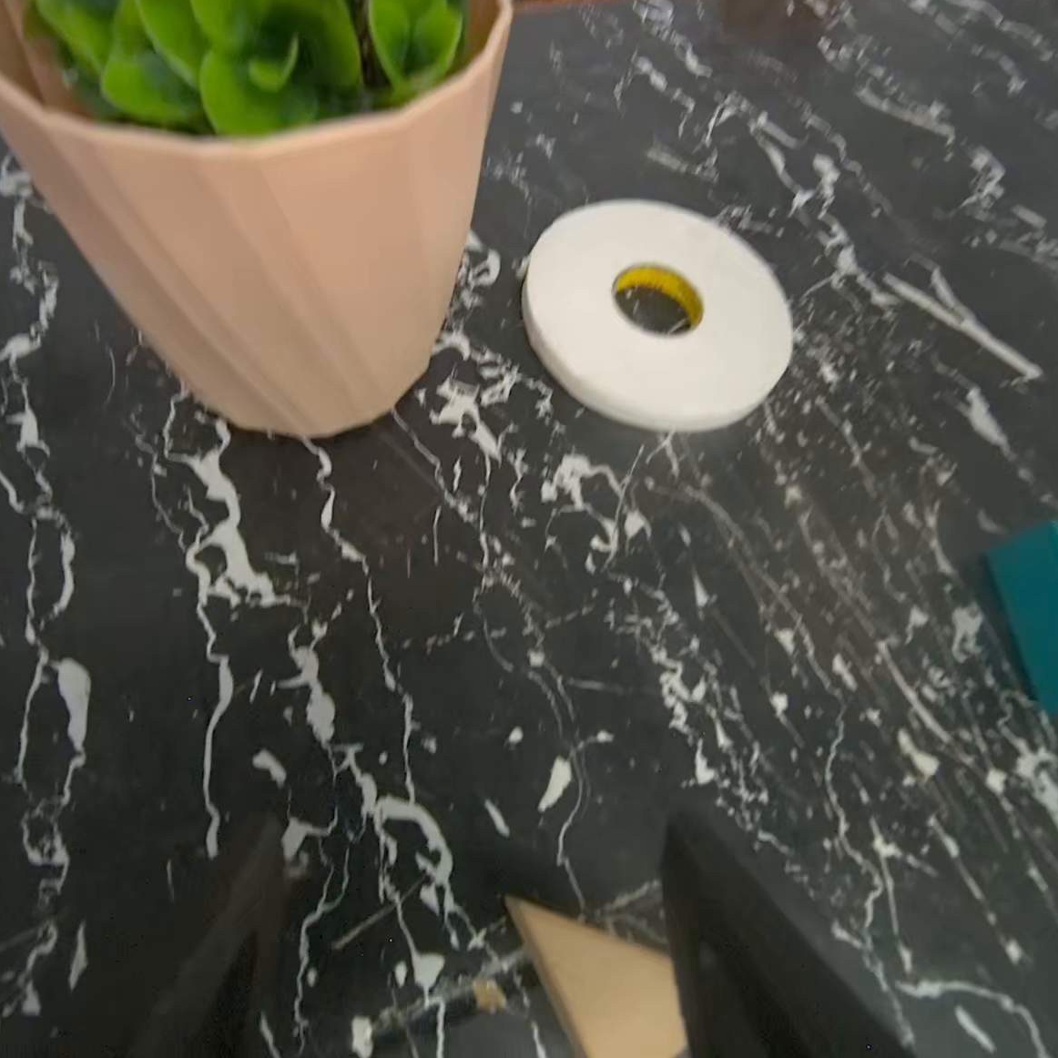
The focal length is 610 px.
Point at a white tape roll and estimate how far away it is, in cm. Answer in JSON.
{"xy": [661, 381], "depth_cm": 25.0}
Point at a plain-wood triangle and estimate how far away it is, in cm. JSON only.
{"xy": [606, 981], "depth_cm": 16.2}
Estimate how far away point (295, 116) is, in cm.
13.3
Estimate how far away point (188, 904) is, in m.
0.166
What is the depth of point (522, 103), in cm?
34.7
